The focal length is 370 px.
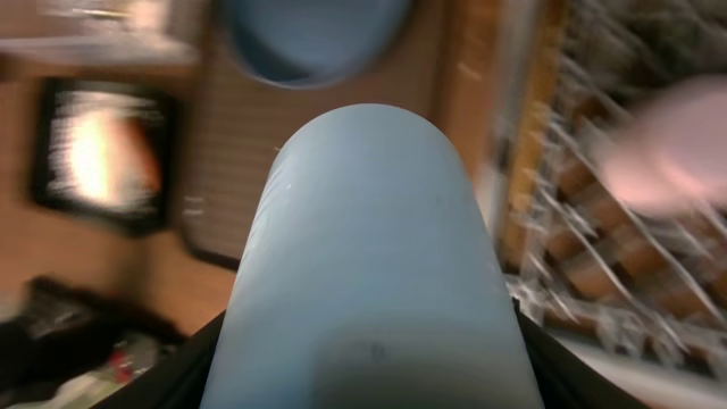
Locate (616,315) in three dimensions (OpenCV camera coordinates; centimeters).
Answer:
(19.2, 8.4, 27.4)

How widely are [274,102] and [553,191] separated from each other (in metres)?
0.29

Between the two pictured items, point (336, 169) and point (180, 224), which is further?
point (180, 224)

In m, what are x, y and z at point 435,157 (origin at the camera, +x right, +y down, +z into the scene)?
(0.019, -0.011, 0.092)

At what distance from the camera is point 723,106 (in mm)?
180

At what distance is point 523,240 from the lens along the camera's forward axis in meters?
0.31

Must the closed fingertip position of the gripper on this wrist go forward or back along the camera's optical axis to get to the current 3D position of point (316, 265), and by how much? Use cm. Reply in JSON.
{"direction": "back", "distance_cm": 2.7}

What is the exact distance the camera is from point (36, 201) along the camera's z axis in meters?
0.58

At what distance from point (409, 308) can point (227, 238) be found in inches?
16.02

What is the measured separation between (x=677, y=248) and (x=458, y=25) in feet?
0.81

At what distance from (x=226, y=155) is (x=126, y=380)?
309 millimetres

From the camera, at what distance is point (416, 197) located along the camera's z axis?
0.258ft

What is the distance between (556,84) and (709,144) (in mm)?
131

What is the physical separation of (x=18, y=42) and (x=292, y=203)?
59.5 centimetres

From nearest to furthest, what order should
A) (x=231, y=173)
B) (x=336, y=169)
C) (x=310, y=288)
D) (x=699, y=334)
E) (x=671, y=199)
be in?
(x=310, y=288), (x=336, y=169), (x=671, y=199), (x=699, y=334), (x=231, y=173)

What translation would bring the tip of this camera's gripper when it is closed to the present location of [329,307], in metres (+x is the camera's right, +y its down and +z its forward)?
(-0.005, -0.017, -0.034)

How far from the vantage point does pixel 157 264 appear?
18.95 inches

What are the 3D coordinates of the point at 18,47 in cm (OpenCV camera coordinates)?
(-44.0, -20.1, 47.2)

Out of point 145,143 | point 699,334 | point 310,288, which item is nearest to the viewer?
point 310,288

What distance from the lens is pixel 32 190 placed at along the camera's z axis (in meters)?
0.58

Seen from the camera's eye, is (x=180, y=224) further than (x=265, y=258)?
Yes

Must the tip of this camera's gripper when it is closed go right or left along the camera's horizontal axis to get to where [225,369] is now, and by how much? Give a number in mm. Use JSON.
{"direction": "left", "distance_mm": 23}

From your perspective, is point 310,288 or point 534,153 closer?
point 310,288

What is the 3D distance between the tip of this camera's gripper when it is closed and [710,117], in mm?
209

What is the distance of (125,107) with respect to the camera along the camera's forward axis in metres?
0.50

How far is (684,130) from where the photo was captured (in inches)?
7.30

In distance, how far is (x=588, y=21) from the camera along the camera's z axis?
0.28 m
